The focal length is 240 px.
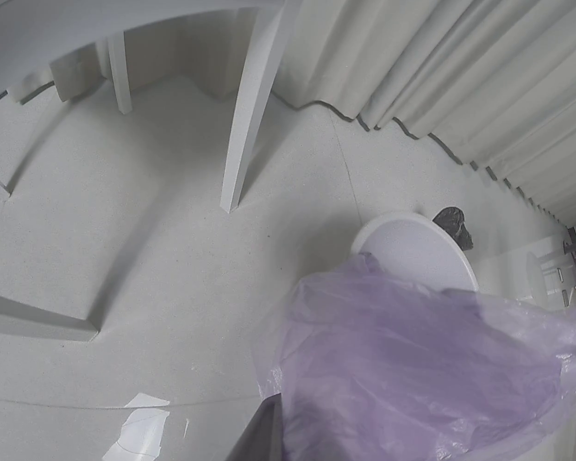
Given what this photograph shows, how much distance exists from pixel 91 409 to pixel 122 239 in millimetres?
295

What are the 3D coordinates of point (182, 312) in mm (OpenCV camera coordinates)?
(-174, 131, 357)

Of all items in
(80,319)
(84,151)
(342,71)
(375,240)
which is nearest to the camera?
(375,240)

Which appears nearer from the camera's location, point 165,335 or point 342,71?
point 165,335

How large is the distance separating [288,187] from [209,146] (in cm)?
20.1

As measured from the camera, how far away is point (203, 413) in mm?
295

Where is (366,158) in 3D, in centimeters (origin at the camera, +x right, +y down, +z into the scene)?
(23.3, -21.8, 69.9)

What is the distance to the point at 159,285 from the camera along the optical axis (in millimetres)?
365

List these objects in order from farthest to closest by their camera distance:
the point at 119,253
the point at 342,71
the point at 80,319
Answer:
the point at 342,71 > the point at 119,253 > the point at 80,319

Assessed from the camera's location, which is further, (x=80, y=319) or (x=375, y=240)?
(x=80, y=319)

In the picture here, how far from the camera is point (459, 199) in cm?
81.4

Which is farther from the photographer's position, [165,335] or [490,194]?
[490,194]

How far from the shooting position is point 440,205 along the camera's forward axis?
744mm

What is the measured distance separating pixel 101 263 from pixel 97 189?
0.519ft

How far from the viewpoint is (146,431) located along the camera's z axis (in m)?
0.252

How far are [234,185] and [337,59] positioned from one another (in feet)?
1.529

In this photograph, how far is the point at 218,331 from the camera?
361 mm

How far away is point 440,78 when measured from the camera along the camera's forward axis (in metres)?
0.616

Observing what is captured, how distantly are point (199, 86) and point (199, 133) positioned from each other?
0.533 feet

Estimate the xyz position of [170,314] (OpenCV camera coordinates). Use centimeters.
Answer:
(-19.3, 13.2, 35.0)

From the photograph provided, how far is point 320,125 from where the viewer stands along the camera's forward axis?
691 mm

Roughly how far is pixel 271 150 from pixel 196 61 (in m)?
0.295

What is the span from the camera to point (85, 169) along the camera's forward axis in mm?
405
